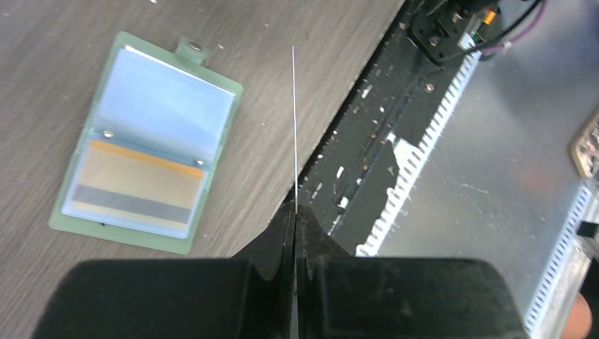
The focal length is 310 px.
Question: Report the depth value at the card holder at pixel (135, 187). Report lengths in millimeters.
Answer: The camera sees the card holder at pixel (135, 187) at a depth of 244 millimetres.

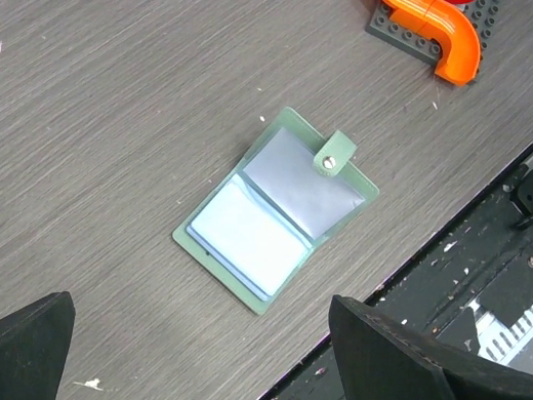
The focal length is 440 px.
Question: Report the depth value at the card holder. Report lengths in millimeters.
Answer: The camera sees the card holder at a depth of 380 millimetres.

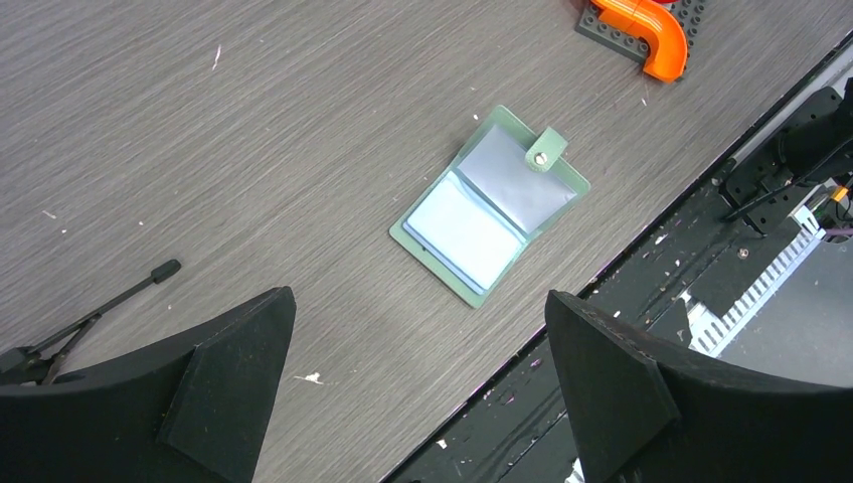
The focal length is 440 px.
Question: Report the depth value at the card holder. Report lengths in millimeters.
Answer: The camera sees the card holder at a depth of 380 millimetres.

